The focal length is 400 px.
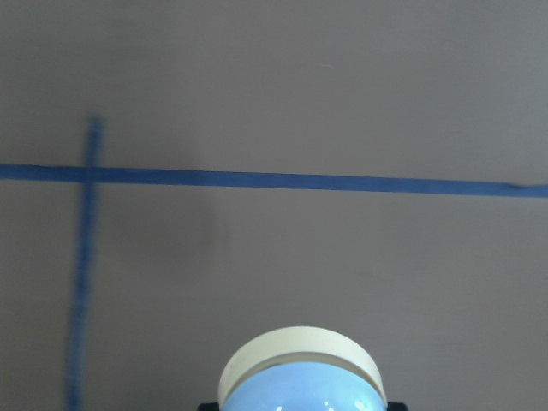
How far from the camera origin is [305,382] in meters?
0.13

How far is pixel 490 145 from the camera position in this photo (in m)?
0.29

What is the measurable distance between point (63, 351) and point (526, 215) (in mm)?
341

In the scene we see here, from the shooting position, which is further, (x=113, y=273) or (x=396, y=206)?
(x=396, y=206)

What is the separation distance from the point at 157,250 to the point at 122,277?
0.03 metres

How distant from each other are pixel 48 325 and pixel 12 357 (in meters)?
0.03

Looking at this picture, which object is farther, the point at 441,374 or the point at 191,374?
the point at 441,374

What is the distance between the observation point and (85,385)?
10.33 inches

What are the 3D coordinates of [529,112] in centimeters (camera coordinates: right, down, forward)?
(19.0, -7.1, 29.5)

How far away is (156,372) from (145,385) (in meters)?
0.01

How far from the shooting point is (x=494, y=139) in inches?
11.51

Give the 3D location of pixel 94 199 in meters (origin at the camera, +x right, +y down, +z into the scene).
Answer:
(-0.117, -0.006, 0.259)

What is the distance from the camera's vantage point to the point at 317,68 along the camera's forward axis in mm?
273

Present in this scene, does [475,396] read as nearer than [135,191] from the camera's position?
No

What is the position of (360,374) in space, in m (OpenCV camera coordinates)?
(0.030, 0.058, 0.139)

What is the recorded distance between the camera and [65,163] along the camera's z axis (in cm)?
25.6

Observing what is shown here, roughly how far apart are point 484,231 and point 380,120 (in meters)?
0.11

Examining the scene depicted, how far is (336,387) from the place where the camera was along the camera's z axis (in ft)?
0.42

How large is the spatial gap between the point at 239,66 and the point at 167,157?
0.08 m

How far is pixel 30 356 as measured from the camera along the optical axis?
0.846 feet

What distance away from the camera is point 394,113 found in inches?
11.08
